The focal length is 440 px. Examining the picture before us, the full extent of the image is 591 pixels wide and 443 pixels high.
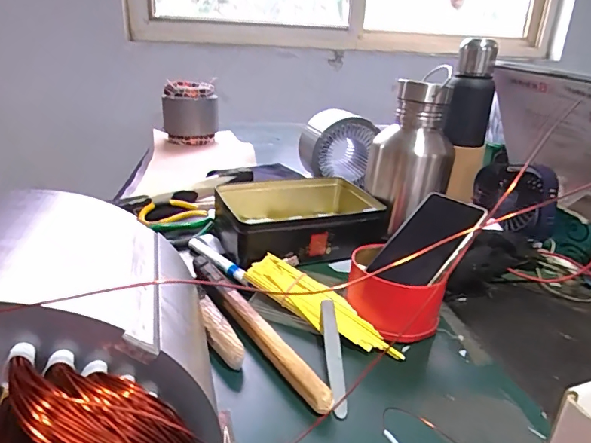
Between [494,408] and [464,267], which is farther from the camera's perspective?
[464,267]

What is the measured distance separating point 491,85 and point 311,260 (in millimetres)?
438

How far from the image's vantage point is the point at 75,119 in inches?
73.55

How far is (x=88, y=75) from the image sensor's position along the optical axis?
6.013 feet

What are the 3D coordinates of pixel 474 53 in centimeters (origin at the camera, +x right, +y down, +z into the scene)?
(29.1, -27.2, 70.6)

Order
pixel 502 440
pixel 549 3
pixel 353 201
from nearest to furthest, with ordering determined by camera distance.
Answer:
1. pixel 502 440
2. pixel 353 201
3. pixel 549 3

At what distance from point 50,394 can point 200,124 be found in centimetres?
115.7

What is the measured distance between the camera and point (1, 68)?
1752mm

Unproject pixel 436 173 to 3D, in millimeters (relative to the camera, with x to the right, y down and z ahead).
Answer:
(203, -69, 627)

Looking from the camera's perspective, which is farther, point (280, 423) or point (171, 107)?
point (171, 107)

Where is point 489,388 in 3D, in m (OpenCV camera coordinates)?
(0.175, 0.151, 0.393)

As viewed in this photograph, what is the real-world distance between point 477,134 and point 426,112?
0.14m

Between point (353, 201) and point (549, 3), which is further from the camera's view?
point (549, 3)

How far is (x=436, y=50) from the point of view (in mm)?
1869

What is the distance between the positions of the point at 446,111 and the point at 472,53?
178mm

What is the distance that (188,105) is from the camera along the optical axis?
1.19 metres

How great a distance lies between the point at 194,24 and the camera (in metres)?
1.81

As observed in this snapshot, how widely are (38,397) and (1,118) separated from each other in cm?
205.8

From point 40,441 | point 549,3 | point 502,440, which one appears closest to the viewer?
point 40,441

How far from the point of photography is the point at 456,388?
39.2 cm

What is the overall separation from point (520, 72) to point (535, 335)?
408mm

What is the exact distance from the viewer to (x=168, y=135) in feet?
4.16

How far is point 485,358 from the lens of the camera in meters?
0.43
